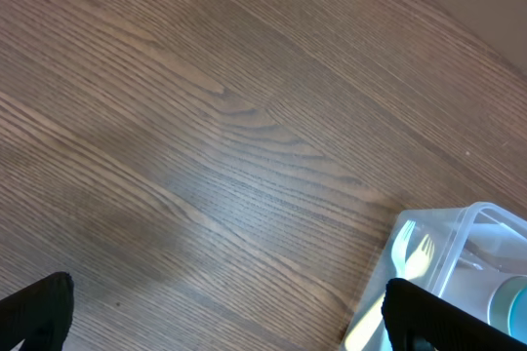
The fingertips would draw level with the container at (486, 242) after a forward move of 208 millimeters.
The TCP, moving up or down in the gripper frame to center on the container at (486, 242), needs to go 144 millimeters down.
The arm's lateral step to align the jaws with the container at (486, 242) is 281 millimeters right.
